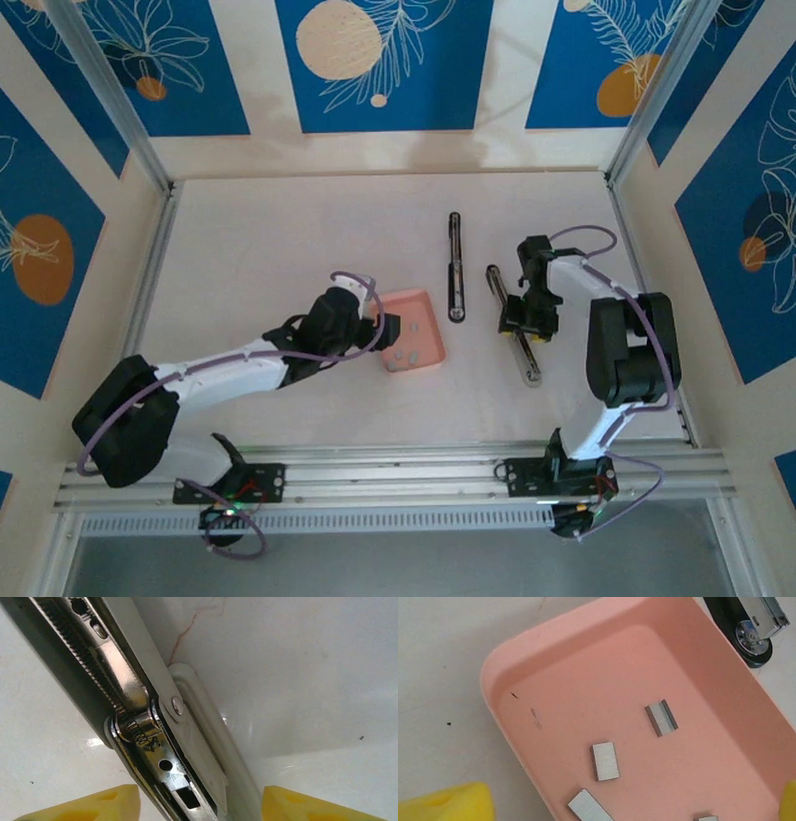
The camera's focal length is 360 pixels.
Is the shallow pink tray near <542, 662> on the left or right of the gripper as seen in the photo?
Left.
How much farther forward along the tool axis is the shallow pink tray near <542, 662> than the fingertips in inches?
Roughly 4.7 inches.
